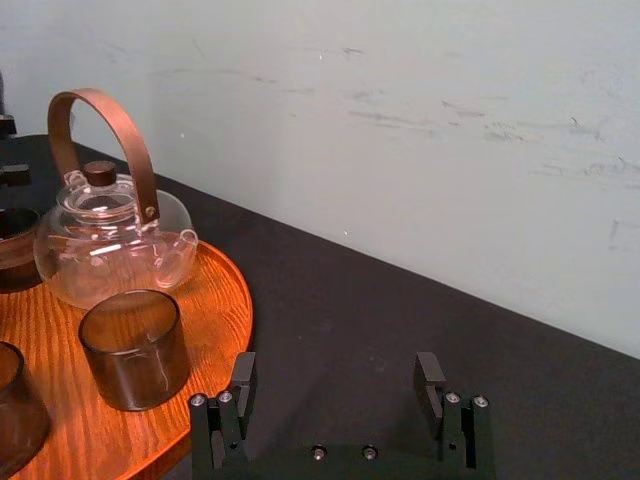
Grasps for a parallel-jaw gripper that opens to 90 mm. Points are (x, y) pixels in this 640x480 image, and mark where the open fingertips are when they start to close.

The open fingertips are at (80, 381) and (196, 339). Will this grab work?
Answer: Yes

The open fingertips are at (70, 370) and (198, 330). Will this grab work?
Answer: Yes

